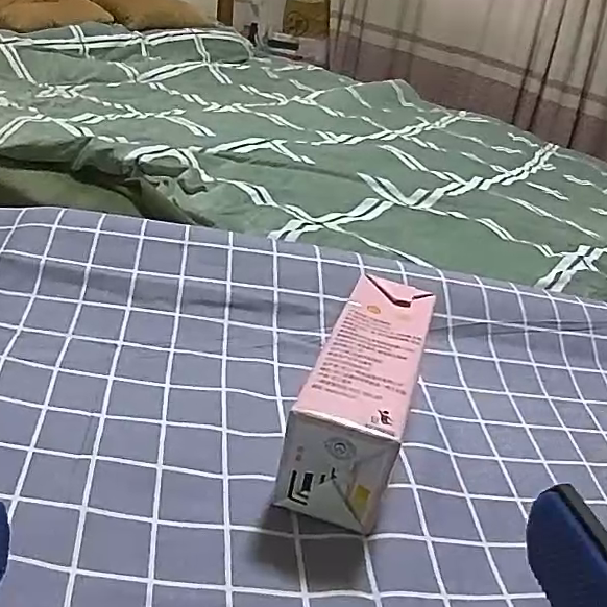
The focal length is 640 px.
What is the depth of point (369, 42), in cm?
309.9
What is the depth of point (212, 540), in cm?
22.0
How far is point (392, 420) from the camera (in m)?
0.218
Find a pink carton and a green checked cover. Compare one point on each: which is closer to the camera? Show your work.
Pink carton: at (349, 413), depth ≈ 21.8 cm
Green checked cover: at (181, 125), depth ≈ 133.9 cm
Compare the depths: 21.8 < 133.9
Answer: pink carton
